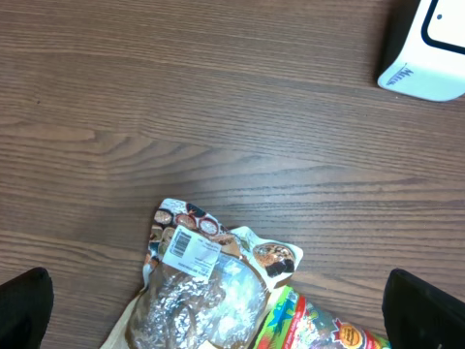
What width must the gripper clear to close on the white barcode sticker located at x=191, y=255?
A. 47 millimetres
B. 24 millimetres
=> A.
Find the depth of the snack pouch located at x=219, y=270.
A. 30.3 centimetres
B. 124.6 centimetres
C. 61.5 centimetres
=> A.
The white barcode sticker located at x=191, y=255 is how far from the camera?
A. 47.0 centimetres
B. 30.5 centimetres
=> B.
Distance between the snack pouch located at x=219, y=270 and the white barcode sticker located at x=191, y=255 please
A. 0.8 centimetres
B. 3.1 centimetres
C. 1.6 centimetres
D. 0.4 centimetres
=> B.
